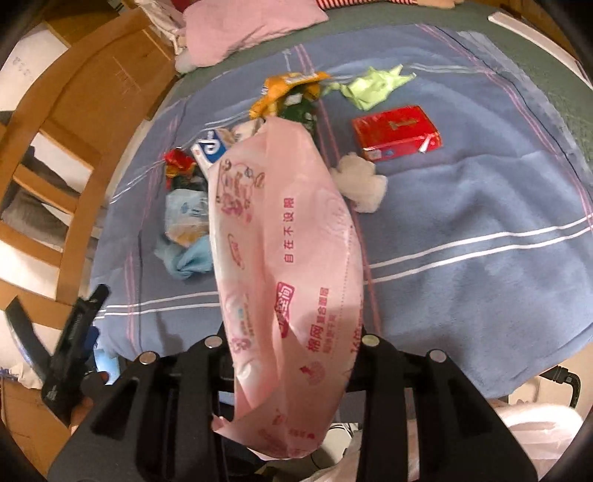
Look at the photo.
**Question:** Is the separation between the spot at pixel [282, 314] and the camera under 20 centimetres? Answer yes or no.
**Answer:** Yes

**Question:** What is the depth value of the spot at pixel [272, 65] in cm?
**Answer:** Approx. 40.5 centimetres

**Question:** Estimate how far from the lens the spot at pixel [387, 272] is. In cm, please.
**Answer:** Approx. 18.5 centimetres

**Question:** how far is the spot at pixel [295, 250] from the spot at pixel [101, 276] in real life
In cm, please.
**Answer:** Approx. 52.1 centimetres

